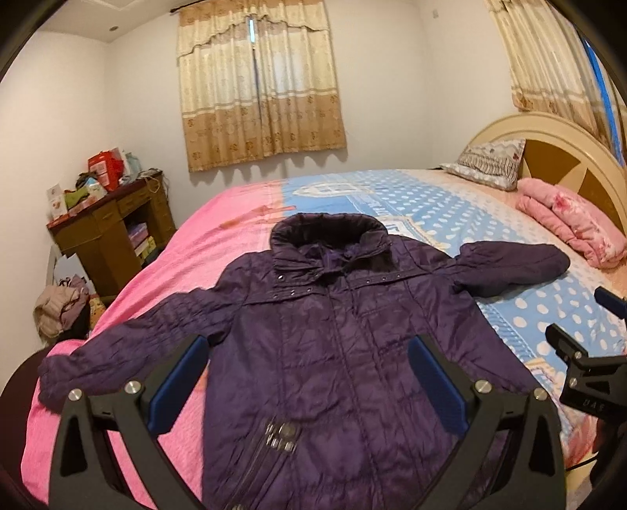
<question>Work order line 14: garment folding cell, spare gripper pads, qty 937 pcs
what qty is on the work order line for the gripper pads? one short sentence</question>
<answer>The quantity listed is 937 pcs.</answer>
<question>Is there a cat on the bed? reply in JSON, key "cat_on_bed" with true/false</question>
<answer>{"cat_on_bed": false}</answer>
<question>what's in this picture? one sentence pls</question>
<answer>A bedroom seen past black gripper jaws with blue pads, with a dark purple padded jacket spread out on a bed and a cluttered wooden desk in the back corner.</answer>
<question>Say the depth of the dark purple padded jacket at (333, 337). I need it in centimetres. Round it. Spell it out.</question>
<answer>twenty-nine centimetres</answer>
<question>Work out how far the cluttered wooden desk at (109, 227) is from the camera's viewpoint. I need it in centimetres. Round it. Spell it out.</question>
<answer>one hundred eleven centimetres</answer>
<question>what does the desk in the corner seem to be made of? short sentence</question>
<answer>It seems to be made of wood.</answer>
